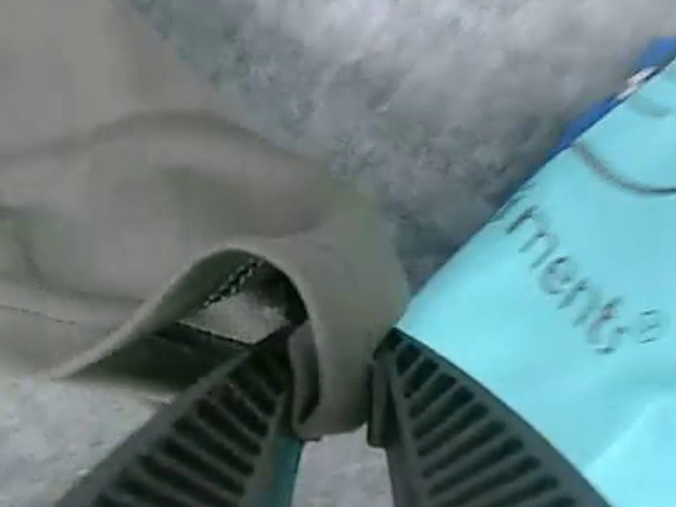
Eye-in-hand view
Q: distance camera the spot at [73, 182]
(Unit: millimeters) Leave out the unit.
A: 202
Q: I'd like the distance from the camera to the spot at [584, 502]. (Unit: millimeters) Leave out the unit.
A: 90
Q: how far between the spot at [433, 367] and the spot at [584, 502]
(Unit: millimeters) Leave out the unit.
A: 36
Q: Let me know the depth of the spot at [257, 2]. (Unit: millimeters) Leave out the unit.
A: 263
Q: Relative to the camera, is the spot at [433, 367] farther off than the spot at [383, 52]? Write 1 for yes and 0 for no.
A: 0
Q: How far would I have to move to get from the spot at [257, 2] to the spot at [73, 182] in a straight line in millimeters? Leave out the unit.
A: 97
